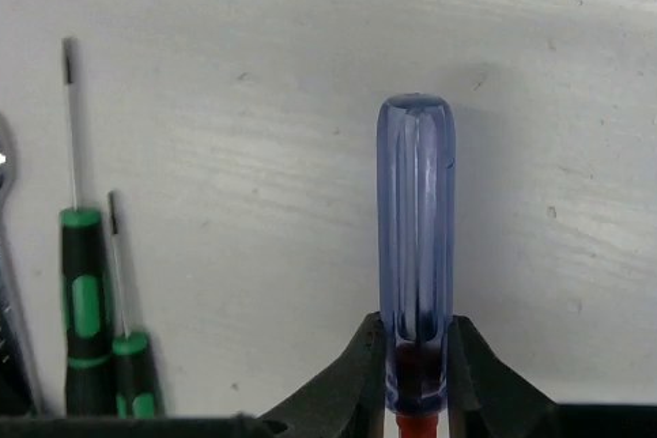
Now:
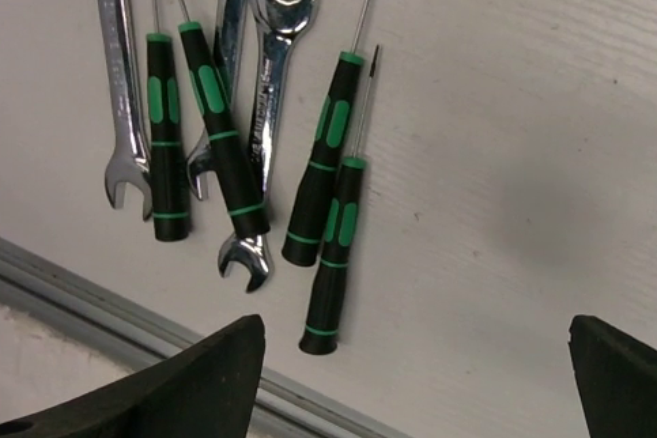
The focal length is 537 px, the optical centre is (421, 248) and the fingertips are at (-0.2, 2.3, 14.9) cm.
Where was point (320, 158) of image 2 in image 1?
[80, 351]
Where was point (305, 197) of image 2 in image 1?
[77, 405]
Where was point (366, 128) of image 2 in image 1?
[134, 295]
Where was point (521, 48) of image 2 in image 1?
[301, 165]
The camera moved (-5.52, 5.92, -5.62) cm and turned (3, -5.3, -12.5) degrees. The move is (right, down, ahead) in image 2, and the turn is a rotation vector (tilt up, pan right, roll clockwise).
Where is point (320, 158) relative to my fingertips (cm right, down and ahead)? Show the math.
Match in image 1: (80, 351)
Lens distortion: small
With the camera's turn undone = (80, 351) rotated by (-3, 5.3, 12.5) degrees = (127, 306)
Parallax in x = 127 - 320 = -193 px
Pixels from centre = 127 - 421 = -294 px
Depth = (focal length * move right - pixels from centre * move ahead) / parallax = (537 * (-5.52) - (-294) * (-5.62)) / (-193) = (-2964.24 - 1652.28) / (-193) = -4616.52 / (-193) = 23.9 cm
Right of the camera = (x - centre x) * depth / focal length = (320 - 421) * 23.9 / 537 = -4.5 cm
Down from the camera = (y - centre y) * depth / focal length = (158 - 248) * 23.9 / 537 = -4.0 cm
Offset = (right, down, depth) - fingertips = (-4.5, -4.0, 23.9) - (-0.2, 2.3, 14.9) = (-4.3, -6.3, 9.0) cm
Between the fingers? no
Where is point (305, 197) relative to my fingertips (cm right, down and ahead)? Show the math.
Match in image 1: (77, 405)
Lens distortion: small
With the camera's turn undone = (77, 405) rotated by (-3, 5.3, 12.5) degrees = (112, 356)
Parallax in x = 112 - 305 = -193 px
Pixels from centre = 112 - 421 = -309 px
Depth = (focal length * move right - pixels from centre * move ahead) / parallax = (537 * (-5.52) - (-309) * (-5.62)) / (-193) = (-2964.24 - 1736.58) / (-193) = -4700.82 / (-193) = 24.4 cm
Right of the camera = (x - centre x) * depth / focal length = (305 - 421) * 24.4 / 537 = -5.3 cm
Down from the camera = (y - centre y) * depth / focal length = (197 - 248) * 24.4 / 537 = -2.3 cm
Offset = (right, down, depth) - fingertips = (-5.3, -2.3, 24.4) - (-0.2, 2.3, 14.9) = (-5.1, -4.6, 9.5) cm
Between the fingers? no
